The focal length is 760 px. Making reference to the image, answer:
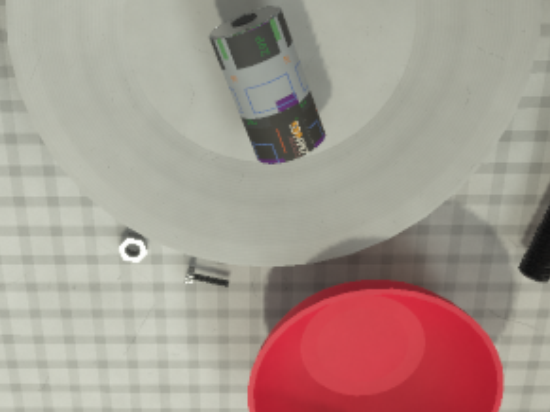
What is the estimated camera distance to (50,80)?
32.9 centimetres

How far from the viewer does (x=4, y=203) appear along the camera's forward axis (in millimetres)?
375

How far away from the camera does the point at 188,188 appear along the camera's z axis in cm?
36.3

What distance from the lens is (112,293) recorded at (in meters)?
0.402

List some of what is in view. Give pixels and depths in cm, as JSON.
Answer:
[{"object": "bowl", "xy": [375, 386], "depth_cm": 43.1}, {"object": "battery", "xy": [269, 85], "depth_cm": 31.5}, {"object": "bolt", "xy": [203, 278], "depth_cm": 39.2}, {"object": "nut", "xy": [131, 254], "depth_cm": 38.7}]

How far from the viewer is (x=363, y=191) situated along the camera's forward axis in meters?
0.366

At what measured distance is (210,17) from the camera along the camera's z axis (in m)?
0.333

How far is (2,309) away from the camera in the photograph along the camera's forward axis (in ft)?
1.323

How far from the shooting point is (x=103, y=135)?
34.6cm
